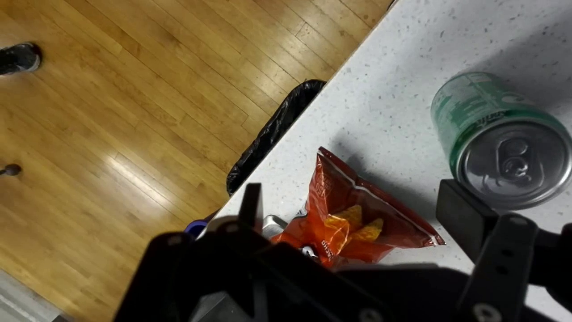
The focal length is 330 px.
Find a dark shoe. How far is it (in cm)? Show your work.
Location: (19, 58)
Edge pixels: (17, 44), (22, 72)
Size in pixels = √((22 − 17)² + (72 − 44)²) = 28 px
Real size ≈ 10.1 cm
Depth = focal length × real size ÷ size in pixels = 330 × 10.1 ÷ 28 = 119.0 cm
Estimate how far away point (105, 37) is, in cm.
117.9
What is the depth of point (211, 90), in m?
1.169
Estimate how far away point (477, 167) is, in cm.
17.3
